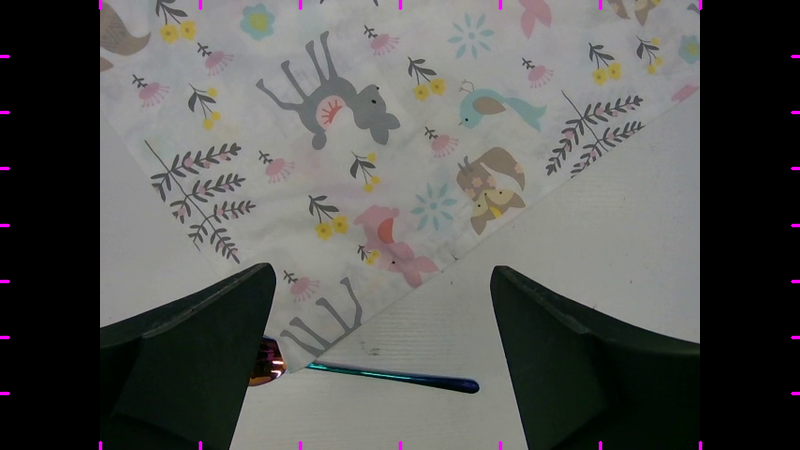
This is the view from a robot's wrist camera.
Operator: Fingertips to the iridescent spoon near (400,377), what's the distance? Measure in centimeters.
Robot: 18.6
